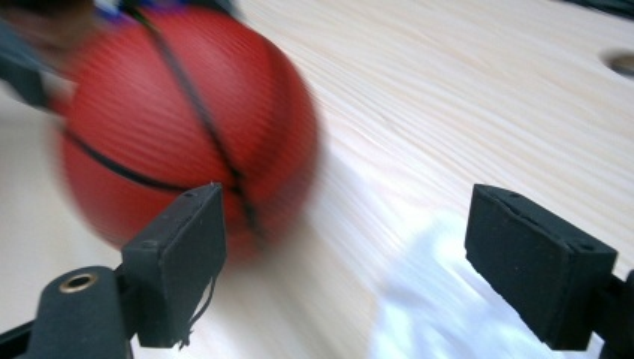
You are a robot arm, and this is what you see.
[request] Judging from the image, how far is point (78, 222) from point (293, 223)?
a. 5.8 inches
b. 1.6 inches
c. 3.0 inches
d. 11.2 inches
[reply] a. 5.8 inches
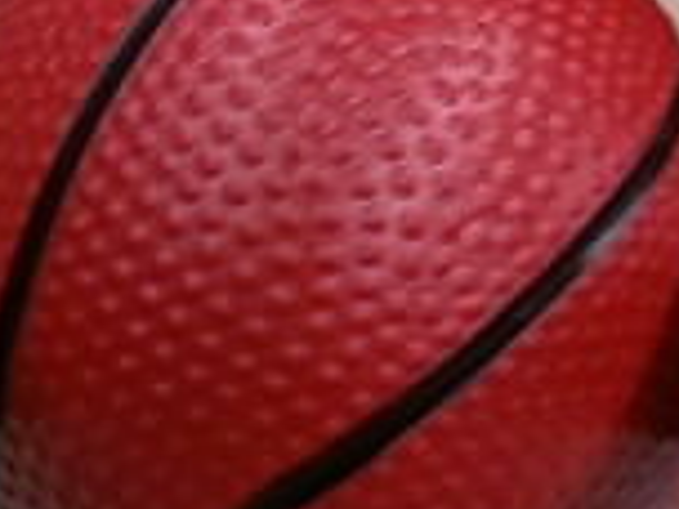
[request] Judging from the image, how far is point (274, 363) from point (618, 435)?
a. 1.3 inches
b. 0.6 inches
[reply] a. 1.3 inches
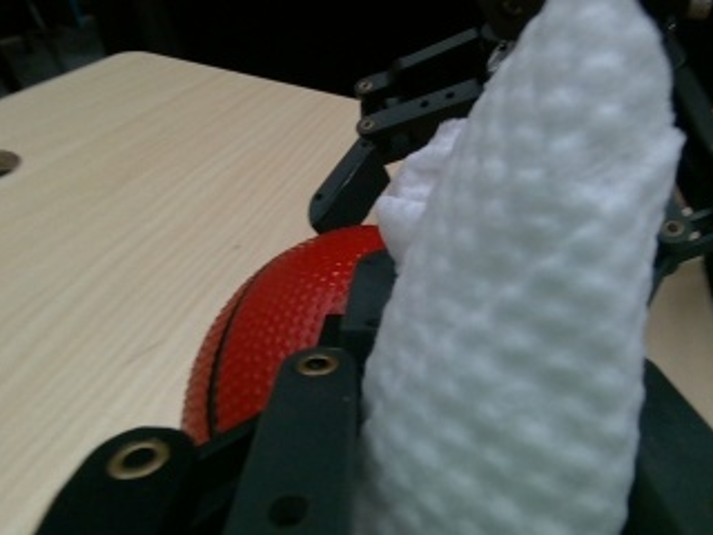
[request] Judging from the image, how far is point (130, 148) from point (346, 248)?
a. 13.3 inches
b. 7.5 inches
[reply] a. 13.3 inches
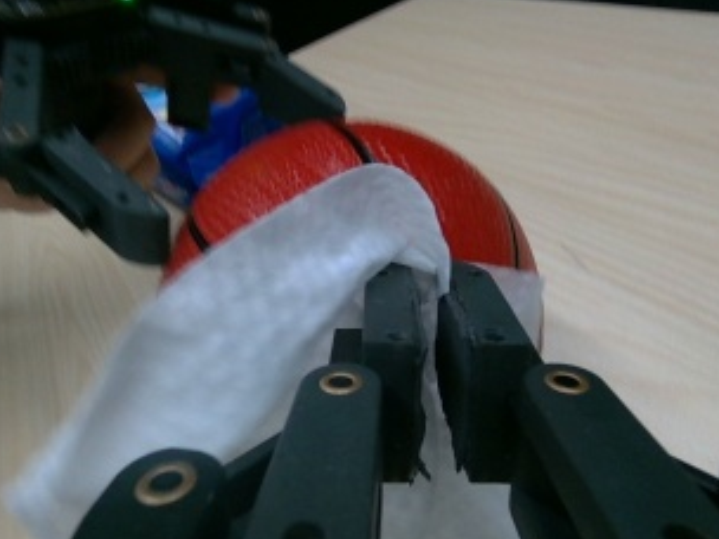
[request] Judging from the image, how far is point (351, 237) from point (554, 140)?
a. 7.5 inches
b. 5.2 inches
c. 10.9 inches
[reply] c. 10.9 inches
